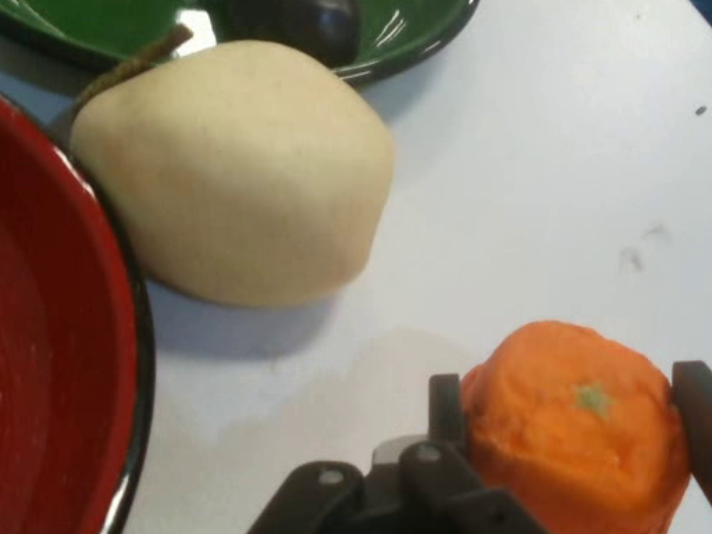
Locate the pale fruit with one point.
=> <235, 174>
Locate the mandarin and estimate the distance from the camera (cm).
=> <577, 430>, 16.3 centimetres
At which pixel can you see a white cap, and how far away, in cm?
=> Can't see any white cap
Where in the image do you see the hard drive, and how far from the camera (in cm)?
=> No hard drive visible
